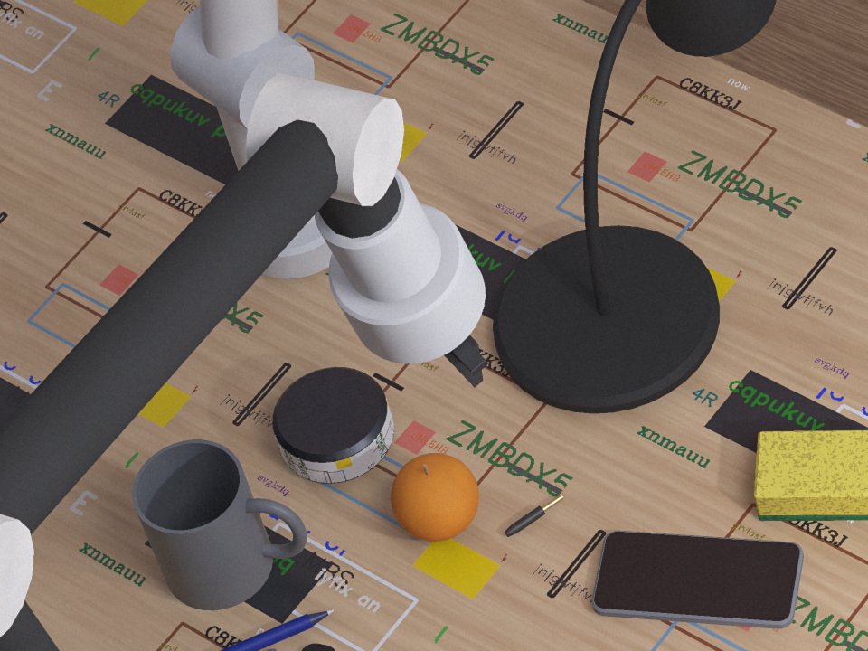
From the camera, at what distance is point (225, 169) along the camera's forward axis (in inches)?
111.70

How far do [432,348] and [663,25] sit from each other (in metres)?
0.58

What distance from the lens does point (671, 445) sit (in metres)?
2.60

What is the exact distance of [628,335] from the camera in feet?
8.68

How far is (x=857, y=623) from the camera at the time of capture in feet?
8.15

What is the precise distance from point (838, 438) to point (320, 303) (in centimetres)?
42.9

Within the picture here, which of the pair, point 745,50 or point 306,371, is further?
point 745,50

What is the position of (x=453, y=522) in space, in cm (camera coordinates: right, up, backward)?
(1.4, -13.8, -255.2)

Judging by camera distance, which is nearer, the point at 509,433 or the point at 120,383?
the point at 120,383

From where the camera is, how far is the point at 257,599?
258.4 cm

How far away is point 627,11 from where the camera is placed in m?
2.54

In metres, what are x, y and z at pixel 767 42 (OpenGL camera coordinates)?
(0.343, 0.291, -3.747)

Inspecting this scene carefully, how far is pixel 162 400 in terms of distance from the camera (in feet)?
8.89

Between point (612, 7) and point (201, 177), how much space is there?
1.07m

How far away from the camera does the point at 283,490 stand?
263.9 centimetres

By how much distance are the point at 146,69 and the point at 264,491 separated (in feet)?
1.45

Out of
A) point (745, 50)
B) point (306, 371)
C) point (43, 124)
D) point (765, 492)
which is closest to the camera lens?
point (765, 492)
